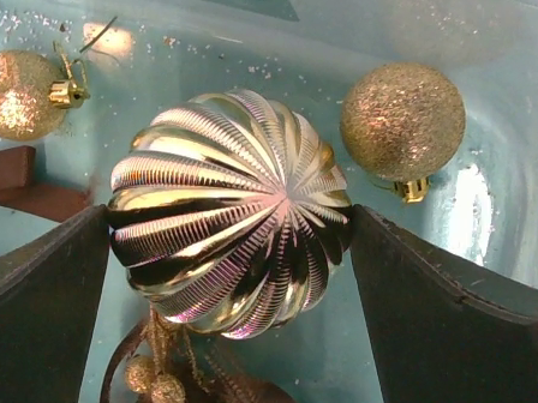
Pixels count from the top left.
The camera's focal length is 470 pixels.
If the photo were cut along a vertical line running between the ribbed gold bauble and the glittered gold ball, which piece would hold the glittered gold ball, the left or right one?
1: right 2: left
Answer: 1
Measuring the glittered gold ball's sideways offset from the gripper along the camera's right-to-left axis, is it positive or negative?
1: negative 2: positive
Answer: 1
